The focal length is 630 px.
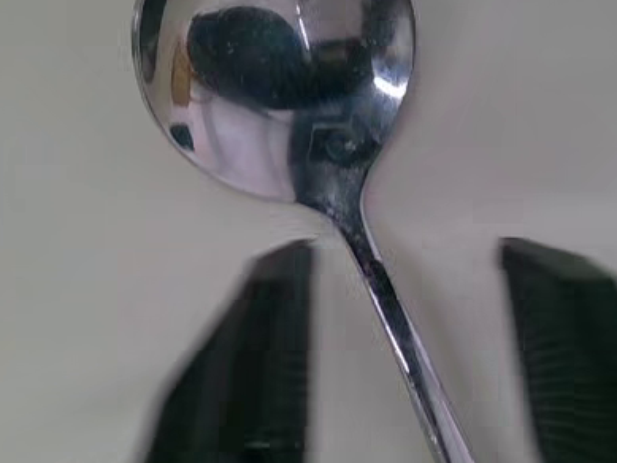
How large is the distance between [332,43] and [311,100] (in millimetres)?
10

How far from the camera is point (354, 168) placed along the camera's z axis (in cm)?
11.3

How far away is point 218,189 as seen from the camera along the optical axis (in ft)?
0.37

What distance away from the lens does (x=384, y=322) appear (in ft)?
0.36

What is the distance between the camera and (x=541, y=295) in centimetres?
8.4

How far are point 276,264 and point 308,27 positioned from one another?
0.149 feet

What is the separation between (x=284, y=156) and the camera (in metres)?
0.11

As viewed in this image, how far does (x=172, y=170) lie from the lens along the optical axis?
11.2cm

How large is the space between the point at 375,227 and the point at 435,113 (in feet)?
0.08

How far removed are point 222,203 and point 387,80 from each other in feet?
0.12

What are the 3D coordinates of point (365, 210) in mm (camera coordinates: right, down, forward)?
(11, -4, 115)

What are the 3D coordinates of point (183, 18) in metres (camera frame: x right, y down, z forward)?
(-0.021, -0.036, 0.106)

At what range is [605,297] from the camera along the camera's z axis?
0.249 feet

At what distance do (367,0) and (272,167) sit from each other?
3.3 cm

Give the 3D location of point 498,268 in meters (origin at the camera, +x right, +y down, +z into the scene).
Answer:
(0.035, 0.007, 0.114)

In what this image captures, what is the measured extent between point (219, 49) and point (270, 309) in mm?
52

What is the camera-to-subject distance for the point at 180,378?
71mm

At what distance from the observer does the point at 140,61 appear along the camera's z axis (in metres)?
0.11
